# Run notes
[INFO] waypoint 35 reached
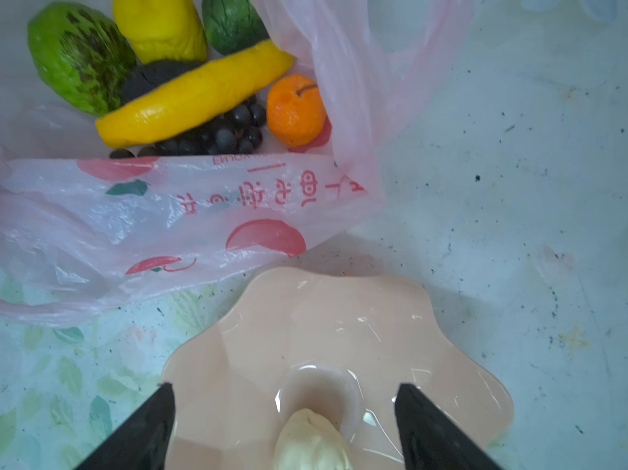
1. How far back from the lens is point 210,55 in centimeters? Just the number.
25.4
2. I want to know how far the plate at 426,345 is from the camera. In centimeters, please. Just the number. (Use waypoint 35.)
20.8
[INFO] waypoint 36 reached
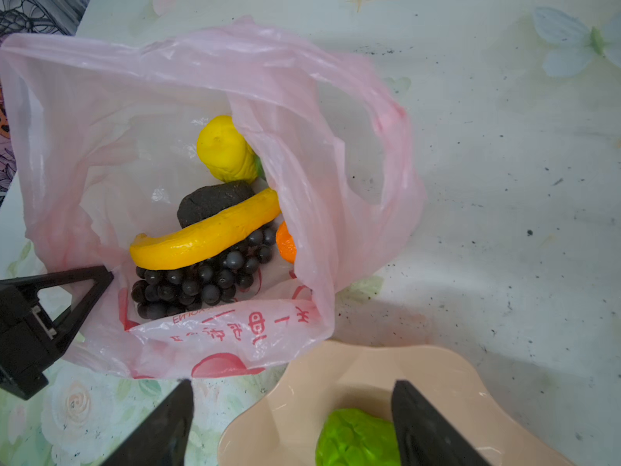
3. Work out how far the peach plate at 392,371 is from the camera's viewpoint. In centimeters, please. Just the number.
20.5
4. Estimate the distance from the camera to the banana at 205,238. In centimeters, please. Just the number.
22.9
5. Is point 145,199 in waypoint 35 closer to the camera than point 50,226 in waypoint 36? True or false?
True
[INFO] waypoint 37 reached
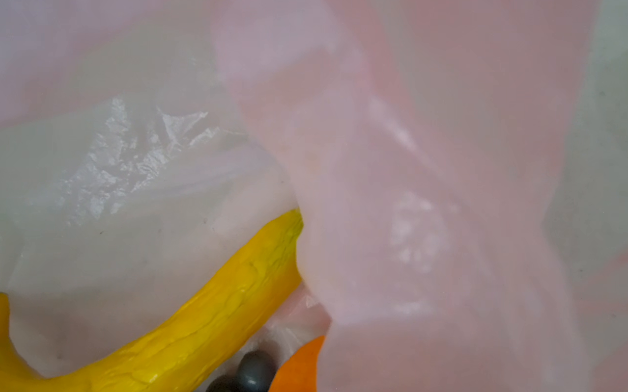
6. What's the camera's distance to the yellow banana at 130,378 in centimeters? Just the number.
12.6
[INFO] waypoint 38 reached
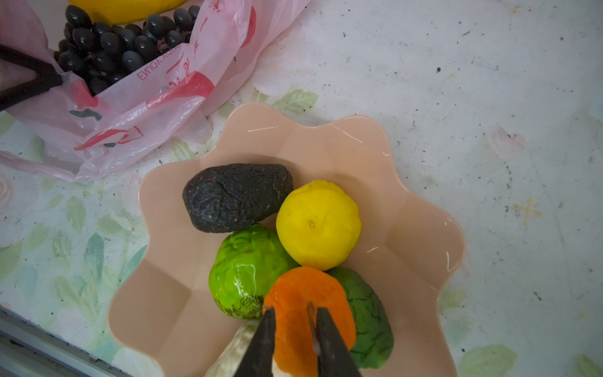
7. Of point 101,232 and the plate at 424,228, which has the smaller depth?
plate at 424,228
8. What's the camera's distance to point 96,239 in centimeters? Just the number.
23.2
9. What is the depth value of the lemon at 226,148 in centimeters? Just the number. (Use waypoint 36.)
27.5
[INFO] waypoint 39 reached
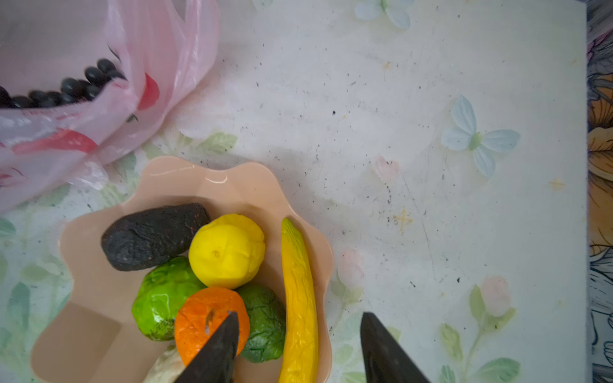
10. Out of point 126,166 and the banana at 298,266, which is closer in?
banana at 298,266
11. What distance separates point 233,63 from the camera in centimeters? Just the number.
30.1
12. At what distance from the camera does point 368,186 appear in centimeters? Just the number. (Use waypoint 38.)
18.3
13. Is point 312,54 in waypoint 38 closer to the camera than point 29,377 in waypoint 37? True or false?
False
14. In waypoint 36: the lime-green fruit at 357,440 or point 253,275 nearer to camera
lime-green fruit at 357,440
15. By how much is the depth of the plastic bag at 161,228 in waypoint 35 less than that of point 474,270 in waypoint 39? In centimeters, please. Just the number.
9.3
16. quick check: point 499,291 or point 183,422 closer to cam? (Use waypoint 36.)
point 183,422
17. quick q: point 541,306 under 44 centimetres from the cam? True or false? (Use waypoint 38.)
True
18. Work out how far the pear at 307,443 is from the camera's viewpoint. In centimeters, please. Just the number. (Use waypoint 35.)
18.5
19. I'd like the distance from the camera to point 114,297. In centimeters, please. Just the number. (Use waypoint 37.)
18.3
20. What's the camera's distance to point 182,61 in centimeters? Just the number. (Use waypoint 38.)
19.7
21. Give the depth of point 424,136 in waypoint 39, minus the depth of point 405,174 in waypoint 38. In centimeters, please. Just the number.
8.0
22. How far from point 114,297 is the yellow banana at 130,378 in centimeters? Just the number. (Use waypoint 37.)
7.0
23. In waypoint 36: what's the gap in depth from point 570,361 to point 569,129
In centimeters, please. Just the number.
4.8
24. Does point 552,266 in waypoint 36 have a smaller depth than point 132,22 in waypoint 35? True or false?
False
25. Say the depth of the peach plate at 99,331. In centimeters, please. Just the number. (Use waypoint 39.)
20.1
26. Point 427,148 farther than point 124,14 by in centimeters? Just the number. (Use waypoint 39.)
10.4
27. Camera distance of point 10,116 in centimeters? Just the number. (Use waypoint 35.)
24.2
